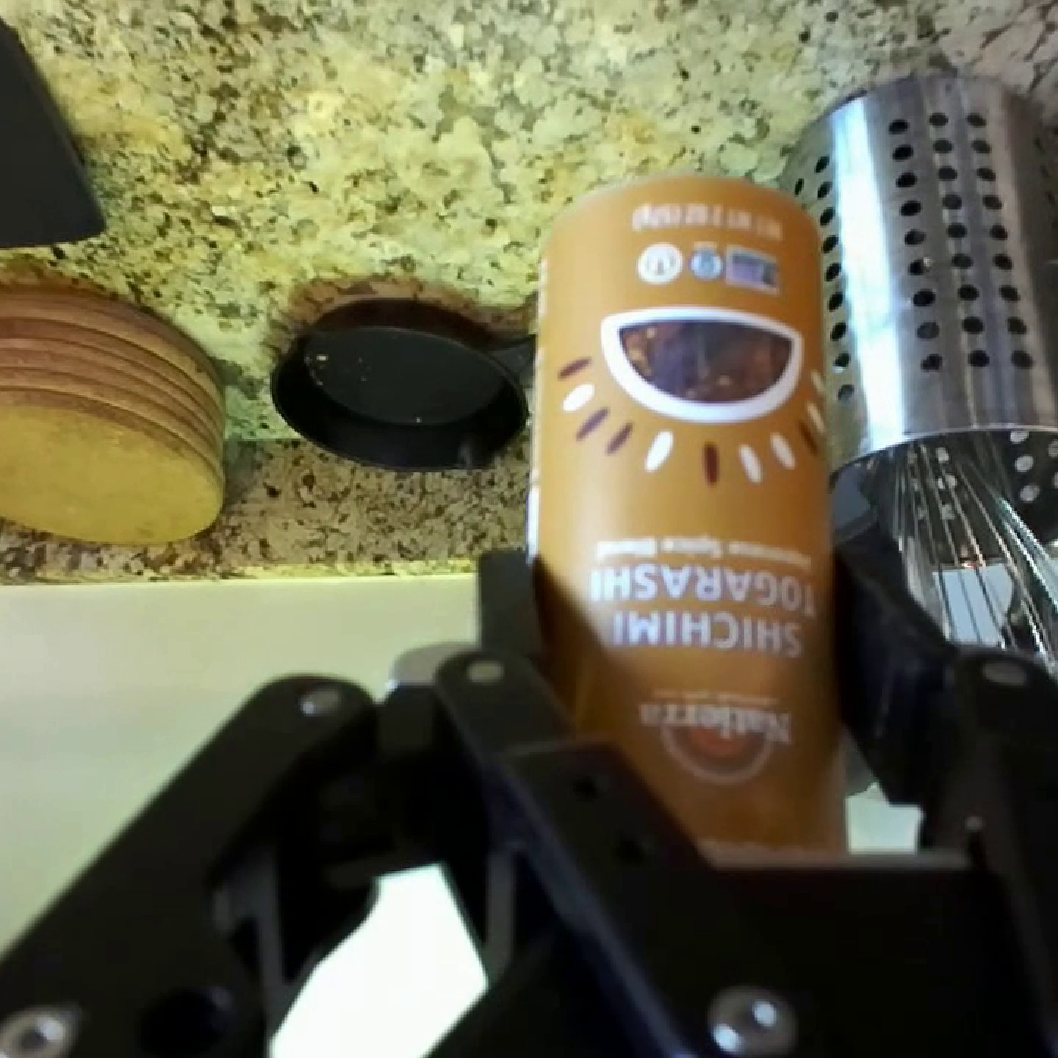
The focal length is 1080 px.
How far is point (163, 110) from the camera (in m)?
0.51
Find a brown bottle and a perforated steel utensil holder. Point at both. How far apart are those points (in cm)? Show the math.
Brown bottle: at (681, 465), depth ≈ 15.0 cm
Perforated steel utensil holder: at (961, 357), depth ≈ 39.4 cm
Offset across the image ≈ 15.6 cm
Depth offset = 39.4 - 15.0 = 24.4 cm
Straight-line distance = sqrt(offset across the image^2 + depth offset^2) = sqrt(15.6^2 + 24.4^2) = 29.0 cm
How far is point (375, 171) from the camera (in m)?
0.53
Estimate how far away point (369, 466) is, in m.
0.73
